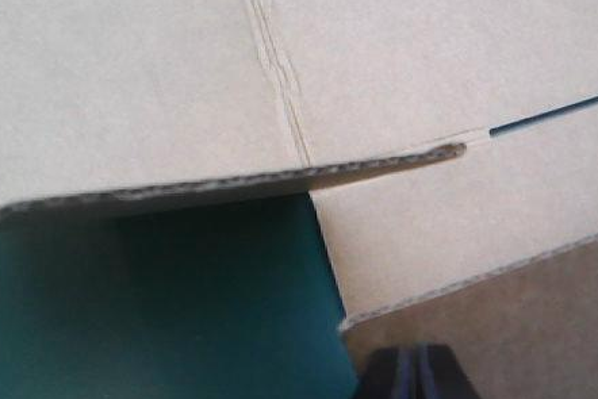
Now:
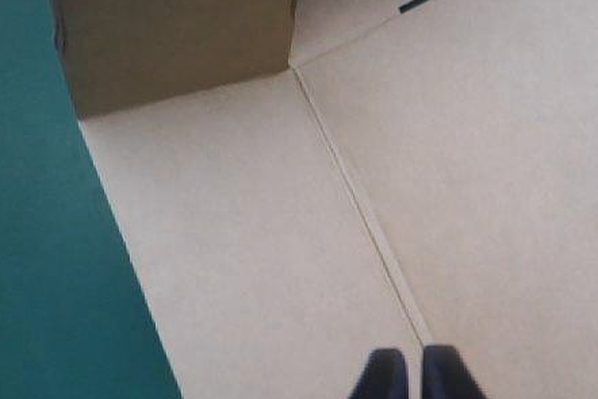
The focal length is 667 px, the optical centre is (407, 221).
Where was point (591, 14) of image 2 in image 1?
out of view
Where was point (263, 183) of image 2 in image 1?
out of view
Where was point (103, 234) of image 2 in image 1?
out of view
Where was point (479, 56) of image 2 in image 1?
out of view
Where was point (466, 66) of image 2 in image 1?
out of view
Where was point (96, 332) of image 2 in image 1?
out of view
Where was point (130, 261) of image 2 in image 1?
out of view
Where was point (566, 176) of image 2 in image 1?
out of view
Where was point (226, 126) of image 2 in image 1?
out of view
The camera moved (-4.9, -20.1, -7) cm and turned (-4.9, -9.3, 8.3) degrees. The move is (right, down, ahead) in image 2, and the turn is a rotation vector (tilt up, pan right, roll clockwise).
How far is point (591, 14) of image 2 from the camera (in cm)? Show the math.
Same point in image 1: out of view, so can't triangulate
Depth by eye ~ 31.0 cm
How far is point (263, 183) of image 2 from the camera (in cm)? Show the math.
Same point in image 1: out of view, so can't triangulate
Depth by eye ~ 32.7 cm
